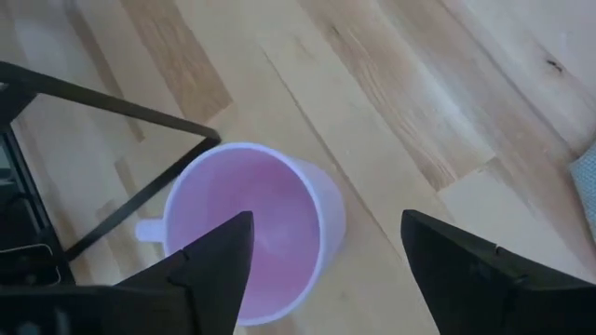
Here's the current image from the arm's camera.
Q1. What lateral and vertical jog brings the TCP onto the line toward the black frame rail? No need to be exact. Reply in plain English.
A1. Just 12 cm left and 5 cm up.

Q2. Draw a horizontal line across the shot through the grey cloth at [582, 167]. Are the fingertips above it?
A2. No.

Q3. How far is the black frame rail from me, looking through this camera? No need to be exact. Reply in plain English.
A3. Its depth is about 12 cm.

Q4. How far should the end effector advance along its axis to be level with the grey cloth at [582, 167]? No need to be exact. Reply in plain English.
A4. 7 cm ahead.

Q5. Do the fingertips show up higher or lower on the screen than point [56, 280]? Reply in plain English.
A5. The fingertips are higher in the picture.

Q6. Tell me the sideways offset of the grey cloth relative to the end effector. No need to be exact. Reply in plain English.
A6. 15 cm right, approximately.

